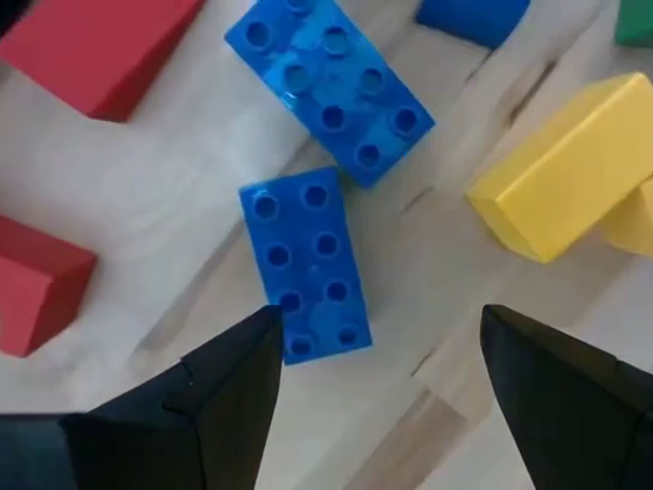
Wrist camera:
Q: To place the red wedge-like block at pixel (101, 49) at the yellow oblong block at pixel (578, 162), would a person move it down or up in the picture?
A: Down
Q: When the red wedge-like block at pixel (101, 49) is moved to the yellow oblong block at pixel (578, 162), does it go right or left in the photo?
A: Right
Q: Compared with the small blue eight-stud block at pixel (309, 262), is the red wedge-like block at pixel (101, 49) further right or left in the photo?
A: Left
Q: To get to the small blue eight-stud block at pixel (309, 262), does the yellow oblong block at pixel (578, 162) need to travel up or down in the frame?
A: Down
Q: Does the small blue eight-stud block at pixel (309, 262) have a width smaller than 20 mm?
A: No
